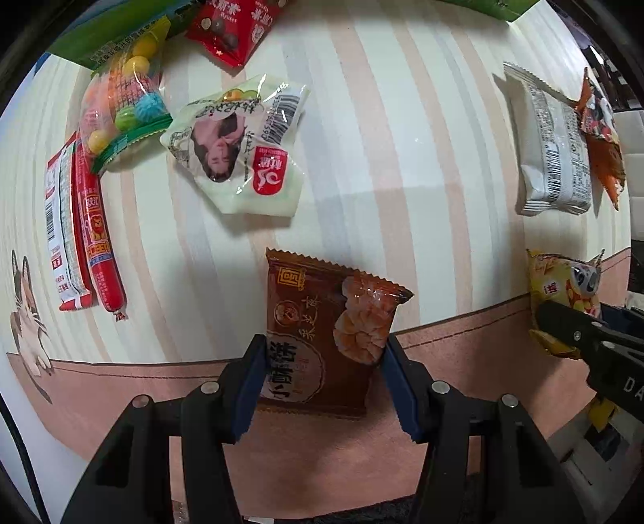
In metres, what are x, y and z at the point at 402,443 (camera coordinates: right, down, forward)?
(0.053, 0.119, 0.125)

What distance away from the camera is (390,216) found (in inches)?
4.07

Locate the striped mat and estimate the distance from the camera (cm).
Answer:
[382,141], 9.7 cm

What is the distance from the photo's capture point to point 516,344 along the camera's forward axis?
0.377 ft

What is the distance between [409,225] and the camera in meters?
0.104

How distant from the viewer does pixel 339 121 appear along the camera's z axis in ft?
0.314

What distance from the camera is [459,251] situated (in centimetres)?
10.7

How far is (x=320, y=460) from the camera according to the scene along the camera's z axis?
127 mm

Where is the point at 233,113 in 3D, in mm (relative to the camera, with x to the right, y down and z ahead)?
(-37, -63, 86)

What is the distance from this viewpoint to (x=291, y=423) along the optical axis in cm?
12.3

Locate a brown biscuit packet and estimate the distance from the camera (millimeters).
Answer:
(321,323), 98 millimeters

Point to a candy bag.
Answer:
(123, 105)

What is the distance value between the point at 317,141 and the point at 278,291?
0.213ft

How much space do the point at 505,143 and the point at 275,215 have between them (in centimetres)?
12.9

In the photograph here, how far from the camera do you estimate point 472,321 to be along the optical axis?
11.4 centimetres

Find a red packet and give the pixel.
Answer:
[232, 23]

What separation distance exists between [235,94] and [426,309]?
13.4 cm

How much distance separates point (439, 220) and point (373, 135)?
48 mm

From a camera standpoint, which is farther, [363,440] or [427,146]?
[363,440]

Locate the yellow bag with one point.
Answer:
[564, 291]

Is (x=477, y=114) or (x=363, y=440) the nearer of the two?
(x=477, y=114)
